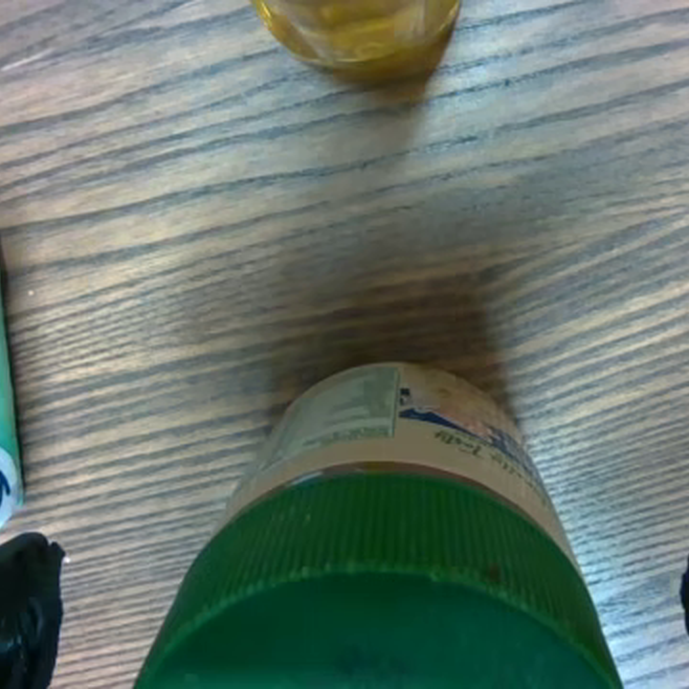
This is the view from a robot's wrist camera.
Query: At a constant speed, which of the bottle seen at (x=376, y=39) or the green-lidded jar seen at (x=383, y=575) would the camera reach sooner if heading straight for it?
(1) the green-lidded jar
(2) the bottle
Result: 1
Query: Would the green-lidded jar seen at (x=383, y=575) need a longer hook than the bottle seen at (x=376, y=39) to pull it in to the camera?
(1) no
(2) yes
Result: 1
